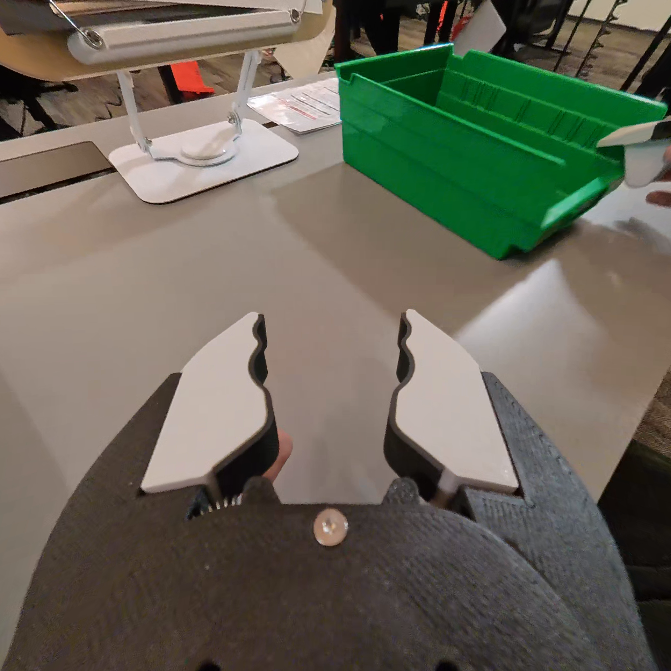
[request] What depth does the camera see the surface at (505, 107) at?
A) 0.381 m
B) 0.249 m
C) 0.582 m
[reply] A
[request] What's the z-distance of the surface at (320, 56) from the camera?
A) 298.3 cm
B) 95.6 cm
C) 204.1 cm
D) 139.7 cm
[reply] C
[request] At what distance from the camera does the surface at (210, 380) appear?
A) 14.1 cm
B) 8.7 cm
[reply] B
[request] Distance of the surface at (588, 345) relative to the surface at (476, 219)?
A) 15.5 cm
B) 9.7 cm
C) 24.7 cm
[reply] A
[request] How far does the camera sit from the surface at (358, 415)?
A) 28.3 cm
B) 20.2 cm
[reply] B
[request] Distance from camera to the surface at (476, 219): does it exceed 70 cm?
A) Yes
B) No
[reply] B
